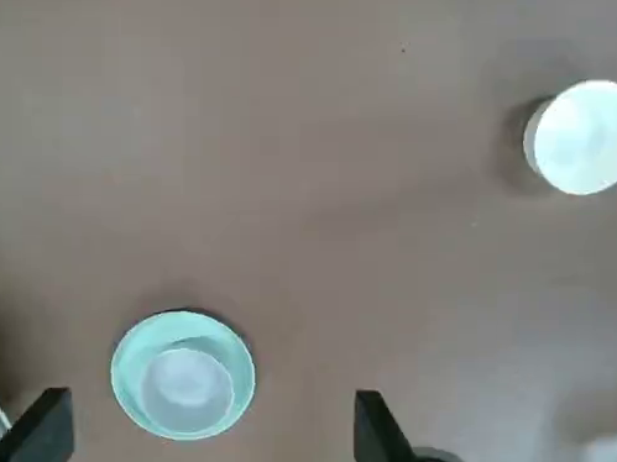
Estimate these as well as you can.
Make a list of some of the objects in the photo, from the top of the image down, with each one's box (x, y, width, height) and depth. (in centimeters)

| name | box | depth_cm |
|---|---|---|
| mint green bowl | [110, 310, 146, 131] | 62.1 |
| white cup | [140, 340, 94, 94] | 64.1 |

